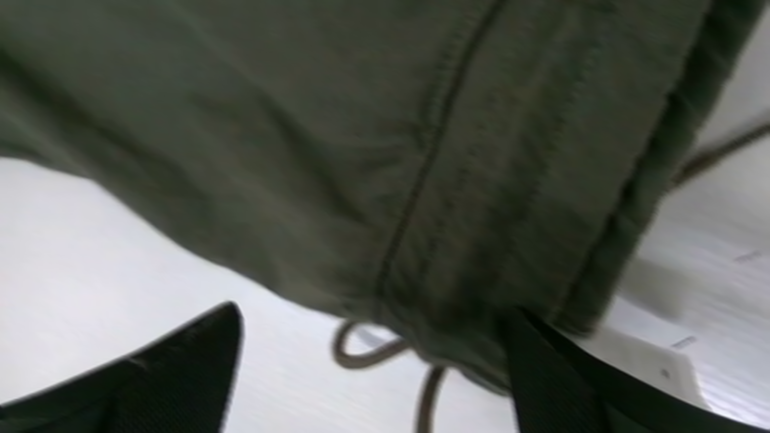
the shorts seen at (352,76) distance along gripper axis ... 9.0 centimetres
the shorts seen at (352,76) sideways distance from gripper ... left by 0.6 centimetres
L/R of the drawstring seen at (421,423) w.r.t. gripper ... right
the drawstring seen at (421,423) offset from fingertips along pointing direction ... 2.0 centimetres
